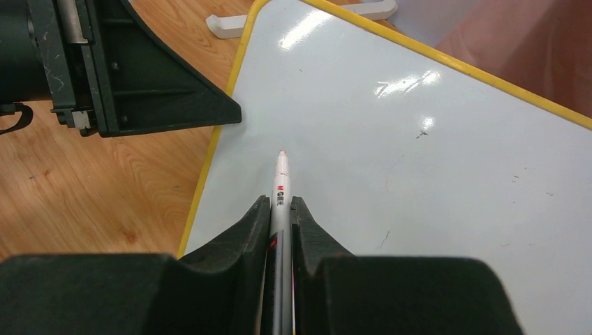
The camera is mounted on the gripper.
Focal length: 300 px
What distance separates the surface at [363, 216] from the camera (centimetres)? 22.9 centimetres
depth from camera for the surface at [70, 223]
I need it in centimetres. 33.0 centimetres
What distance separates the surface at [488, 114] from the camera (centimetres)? 19.0 centimetres
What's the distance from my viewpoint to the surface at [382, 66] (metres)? 0.188 metres
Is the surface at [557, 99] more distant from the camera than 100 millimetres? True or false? true
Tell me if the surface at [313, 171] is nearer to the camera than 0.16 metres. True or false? false
